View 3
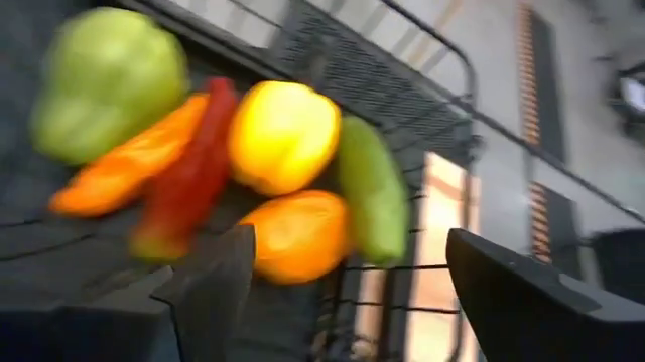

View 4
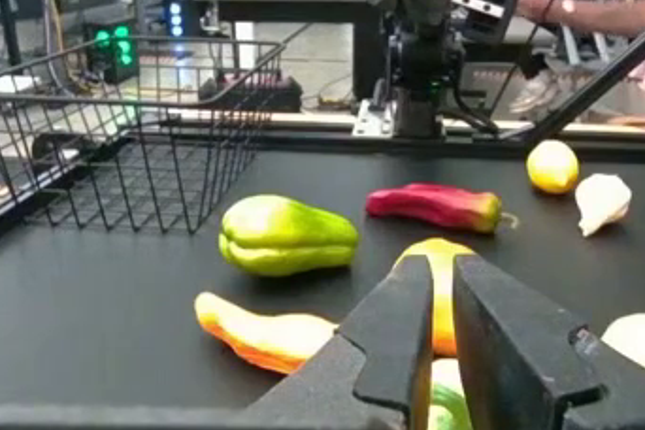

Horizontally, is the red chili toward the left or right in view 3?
left
